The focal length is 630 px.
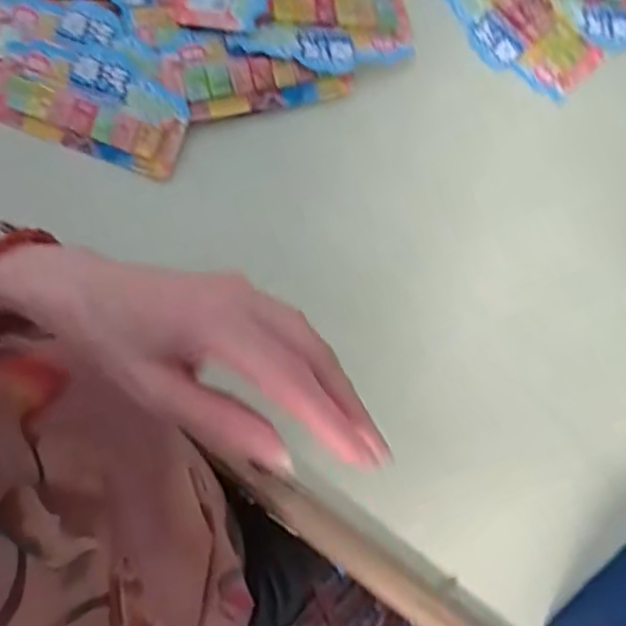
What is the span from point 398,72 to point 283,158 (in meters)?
0.117

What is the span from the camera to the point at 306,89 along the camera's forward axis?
0.477 metres

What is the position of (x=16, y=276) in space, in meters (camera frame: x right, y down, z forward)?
(-0.134, -0.017, 0.273)

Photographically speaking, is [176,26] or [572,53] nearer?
[176,26]

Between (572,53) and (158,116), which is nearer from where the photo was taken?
(158,116)

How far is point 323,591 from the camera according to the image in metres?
1.039

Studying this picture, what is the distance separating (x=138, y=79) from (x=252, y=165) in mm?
121

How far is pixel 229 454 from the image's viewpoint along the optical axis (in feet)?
1.485

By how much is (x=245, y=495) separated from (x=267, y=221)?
0.229 meters

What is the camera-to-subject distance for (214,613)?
0.342 metres

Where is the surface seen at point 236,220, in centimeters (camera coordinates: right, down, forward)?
(-7.0, -8.5, 55.8)

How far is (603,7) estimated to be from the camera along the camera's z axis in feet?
1.712

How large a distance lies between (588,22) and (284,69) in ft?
0.880

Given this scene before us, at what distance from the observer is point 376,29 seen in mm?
478

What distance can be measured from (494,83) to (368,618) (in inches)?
27.09

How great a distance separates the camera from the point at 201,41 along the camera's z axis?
456 millimetres

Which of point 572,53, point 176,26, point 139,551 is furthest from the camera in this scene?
point 572,53

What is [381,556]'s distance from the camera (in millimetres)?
486

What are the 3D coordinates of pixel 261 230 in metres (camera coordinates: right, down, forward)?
(-0.047, -0.076, 0.563)

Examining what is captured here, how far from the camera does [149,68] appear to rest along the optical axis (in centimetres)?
45.6

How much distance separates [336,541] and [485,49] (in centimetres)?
40.2

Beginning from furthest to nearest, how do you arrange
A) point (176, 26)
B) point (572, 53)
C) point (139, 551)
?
point (572, 53)
point (176, 26)
point (139, 551)
